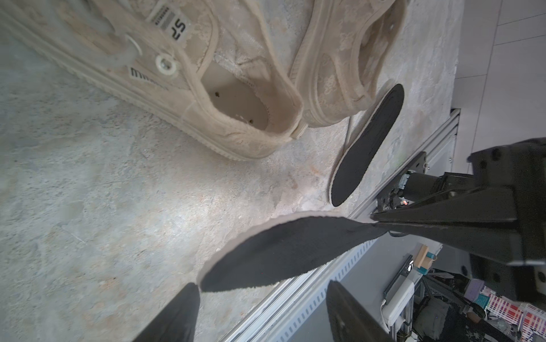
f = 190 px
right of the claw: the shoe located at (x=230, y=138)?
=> No
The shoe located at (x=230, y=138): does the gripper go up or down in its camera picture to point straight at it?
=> up
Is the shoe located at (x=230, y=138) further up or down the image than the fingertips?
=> Up
